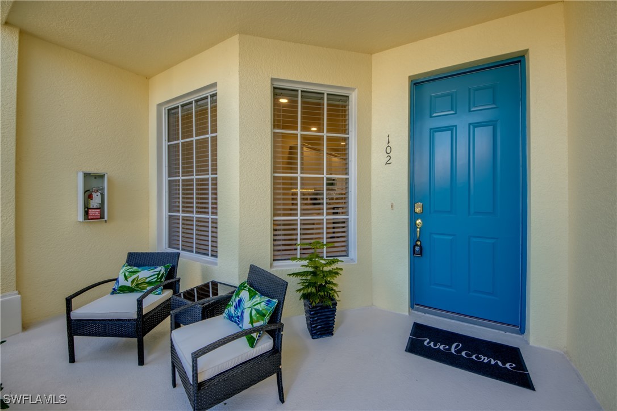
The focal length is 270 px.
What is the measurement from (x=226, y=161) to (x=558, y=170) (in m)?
2.95

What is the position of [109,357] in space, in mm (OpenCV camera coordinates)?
(-1571, 1202, 2123)

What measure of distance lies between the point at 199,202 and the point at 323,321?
1.95m

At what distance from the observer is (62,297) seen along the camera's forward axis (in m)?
2.84

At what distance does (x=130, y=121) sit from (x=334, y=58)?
2.59 metres

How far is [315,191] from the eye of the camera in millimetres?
2971

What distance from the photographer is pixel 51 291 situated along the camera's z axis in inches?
109

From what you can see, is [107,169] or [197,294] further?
[107,169]

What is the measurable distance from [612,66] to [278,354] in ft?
8.72

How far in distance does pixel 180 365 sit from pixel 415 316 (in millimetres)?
2251

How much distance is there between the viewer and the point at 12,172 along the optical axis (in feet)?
8.11

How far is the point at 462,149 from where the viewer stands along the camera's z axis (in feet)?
8.59

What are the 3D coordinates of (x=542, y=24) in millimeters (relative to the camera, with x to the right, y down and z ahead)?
(1944, -1506, 2227)

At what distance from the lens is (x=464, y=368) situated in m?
2.01

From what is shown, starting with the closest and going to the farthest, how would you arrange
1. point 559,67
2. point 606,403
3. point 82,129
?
point 606,403 < point 559,67 < point 82,129

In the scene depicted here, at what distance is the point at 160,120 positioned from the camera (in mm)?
3463

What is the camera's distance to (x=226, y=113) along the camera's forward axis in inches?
108

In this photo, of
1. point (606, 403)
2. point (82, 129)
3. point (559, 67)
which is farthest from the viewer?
point (82, 129)

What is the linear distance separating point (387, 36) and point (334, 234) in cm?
208

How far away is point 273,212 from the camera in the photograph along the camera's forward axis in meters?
2.87

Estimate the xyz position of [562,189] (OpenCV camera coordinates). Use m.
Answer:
(2.06, -0.13, 2.18)

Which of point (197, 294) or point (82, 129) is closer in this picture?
point (197, 294)
